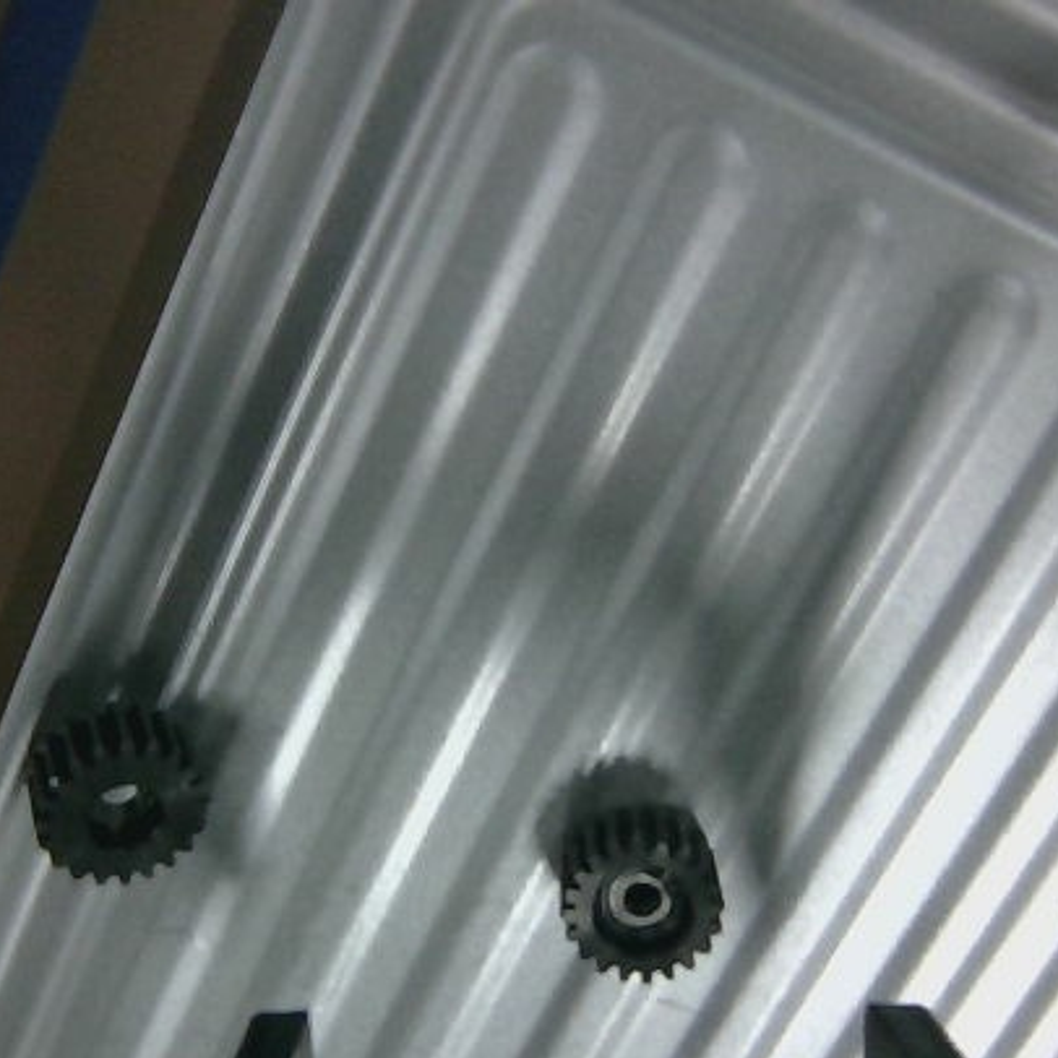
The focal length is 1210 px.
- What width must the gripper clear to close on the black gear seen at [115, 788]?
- About 21 mm
